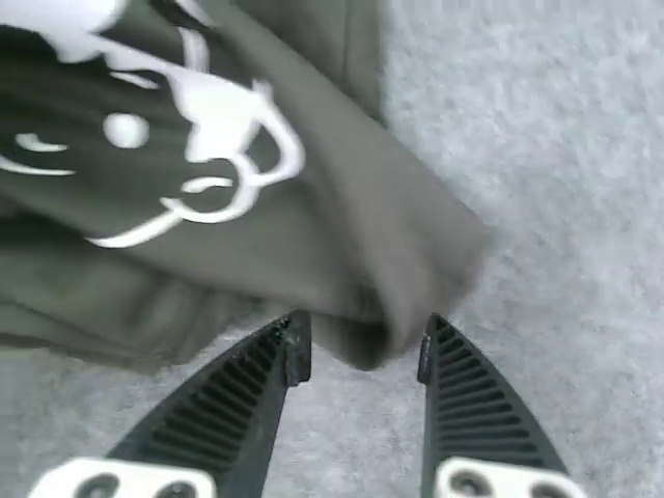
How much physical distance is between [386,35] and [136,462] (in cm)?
16.3

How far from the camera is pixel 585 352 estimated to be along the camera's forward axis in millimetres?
210

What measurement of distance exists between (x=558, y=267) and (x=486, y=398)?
126 mm

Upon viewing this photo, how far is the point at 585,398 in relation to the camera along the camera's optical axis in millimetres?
213

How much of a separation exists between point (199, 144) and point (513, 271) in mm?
136

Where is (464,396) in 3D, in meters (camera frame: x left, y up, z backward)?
(-0.025, -0.031, -0.098)

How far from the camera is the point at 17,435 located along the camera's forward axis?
6.98 inches

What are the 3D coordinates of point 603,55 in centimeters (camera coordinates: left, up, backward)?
(-10.8, 8.1, -19.5)

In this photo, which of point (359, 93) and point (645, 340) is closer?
point (359, 93)

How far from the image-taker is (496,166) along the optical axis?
0.193 meters

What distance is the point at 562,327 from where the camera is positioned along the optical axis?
20.7cm

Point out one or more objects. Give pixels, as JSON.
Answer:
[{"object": "shirt", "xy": [239, 197]}]

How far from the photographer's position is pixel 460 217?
0.172 m

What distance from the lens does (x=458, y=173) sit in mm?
191

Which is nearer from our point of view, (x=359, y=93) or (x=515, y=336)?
(x=359, y=93)

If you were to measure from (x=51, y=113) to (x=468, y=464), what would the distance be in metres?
0.136

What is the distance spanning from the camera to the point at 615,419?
21.8 cm
